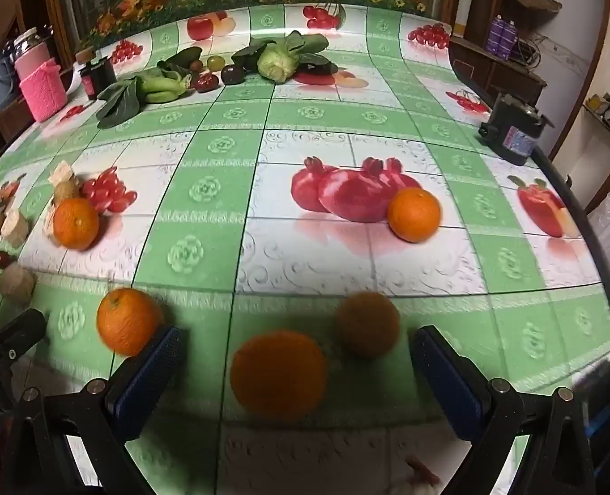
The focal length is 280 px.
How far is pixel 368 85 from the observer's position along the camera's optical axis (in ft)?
0.914

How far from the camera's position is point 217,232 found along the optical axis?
14.5cm

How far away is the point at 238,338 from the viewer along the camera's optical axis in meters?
0.113

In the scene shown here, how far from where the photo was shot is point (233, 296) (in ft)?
0.409

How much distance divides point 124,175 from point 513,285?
0.917 ft

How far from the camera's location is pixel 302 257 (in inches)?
5.46

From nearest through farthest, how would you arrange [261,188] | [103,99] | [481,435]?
1. [481,435]
2. [261,188]
3. [103,99]

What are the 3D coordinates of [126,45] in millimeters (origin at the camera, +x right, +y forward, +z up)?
(-343, 341, 395)

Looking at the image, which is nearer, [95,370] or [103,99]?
[95,370]

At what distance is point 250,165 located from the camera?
179 millimetres

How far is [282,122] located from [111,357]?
0.682ft

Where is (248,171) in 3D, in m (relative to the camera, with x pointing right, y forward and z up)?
(-0.037, 0.175, 0.051)

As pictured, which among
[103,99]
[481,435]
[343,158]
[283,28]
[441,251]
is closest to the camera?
[481,435]

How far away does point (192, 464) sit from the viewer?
0.078 metres

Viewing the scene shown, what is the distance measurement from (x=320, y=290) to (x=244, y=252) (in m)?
0.043

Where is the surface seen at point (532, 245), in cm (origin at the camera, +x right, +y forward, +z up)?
(16.6, 15.0, 0.2)

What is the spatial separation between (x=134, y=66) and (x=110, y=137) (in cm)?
29.3

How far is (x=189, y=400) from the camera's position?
95mm

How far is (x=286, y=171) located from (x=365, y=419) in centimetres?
14.9

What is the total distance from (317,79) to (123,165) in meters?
0.231

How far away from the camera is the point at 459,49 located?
840mm

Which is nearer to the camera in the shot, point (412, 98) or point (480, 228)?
point (480, 228)

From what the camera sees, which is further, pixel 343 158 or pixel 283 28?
pixel 283 28
